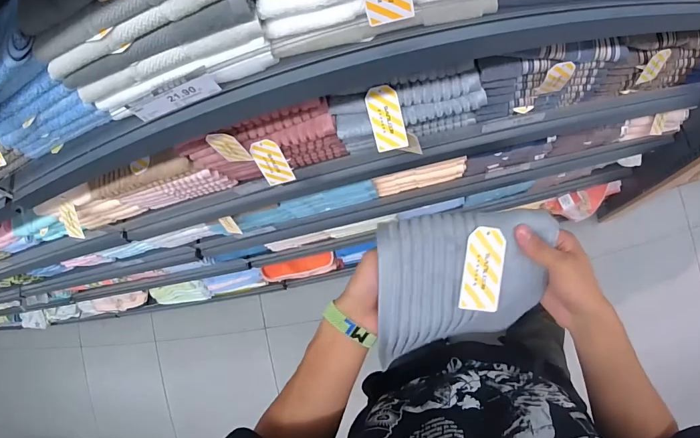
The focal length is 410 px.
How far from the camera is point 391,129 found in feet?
1.624

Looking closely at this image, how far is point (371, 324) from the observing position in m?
0.423

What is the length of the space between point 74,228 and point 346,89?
0.515 metres

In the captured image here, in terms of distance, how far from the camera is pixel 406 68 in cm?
45.3

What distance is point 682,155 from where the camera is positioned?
0.741m

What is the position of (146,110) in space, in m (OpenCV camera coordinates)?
(-0.211, -0.106, 0.373)

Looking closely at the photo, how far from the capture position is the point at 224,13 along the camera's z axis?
28.8 cm

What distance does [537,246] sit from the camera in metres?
0.383

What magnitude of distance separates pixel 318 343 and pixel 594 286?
0.295m

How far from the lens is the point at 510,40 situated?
394mm

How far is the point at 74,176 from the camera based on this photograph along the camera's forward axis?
17.48 inches

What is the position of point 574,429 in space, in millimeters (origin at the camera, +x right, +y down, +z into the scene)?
(187, 187, 284)

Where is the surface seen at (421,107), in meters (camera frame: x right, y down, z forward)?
(0.085, -0.135, 0.482)

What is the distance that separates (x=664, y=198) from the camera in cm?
122.1

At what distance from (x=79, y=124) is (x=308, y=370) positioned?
1.239ft
